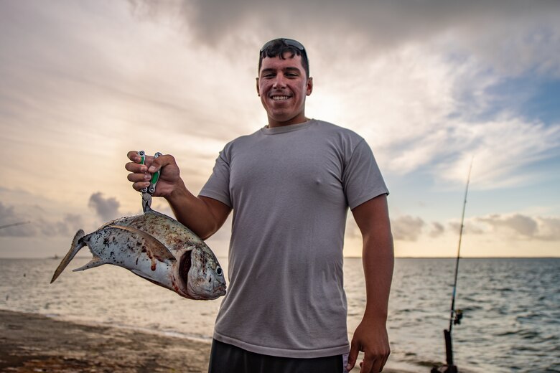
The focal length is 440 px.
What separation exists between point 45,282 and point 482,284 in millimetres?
52455

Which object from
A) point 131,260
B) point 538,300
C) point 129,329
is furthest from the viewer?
point 538,300

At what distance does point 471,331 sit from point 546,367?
24.1ft

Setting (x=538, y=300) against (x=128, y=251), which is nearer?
(x=128, y=251)

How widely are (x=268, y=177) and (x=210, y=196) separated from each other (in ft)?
1.58

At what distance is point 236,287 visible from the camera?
2537 millimetres

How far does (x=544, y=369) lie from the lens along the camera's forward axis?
13562 millimetres

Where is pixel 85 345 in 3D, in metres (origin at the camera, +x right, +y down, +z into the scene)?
(-4.92, 4.02, 11.24)

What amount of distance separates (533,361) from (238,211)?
1585cm

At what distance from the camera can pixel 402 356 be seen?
14.1 m

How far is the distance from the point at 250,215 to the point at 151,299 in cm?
3063

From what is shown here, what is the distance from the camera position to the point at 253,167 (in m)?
2.63

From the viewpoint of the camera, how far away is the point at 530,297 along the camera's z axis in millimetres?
40062

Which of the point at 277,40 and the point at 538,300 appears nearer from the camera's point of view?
the point at 277,40

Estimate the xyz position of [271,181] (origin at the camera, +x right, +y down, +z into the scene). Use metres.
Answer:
(-0.05, -0.03, 2.54)

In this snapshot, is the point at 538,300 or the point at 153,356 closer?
the point at 153,356

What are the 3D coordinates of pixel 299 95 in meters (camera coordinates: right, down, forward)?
(0.12, -0.55, 2.67)

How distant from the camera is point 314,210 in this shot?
2.44 m

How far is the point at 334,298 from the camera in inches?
94.7

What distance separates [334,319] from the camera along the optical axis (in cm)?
237

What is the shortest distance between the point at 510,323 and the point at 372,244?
25.9 m

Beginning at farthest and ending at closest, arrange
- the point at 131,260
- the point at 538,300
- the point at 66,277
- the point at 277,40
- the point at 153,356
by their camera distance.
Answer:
the point at 66,277, the point at 538,300, the point at 153,356, the point at 277,40, the point at 131,260

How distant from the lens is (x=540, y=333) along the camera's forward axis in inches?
822
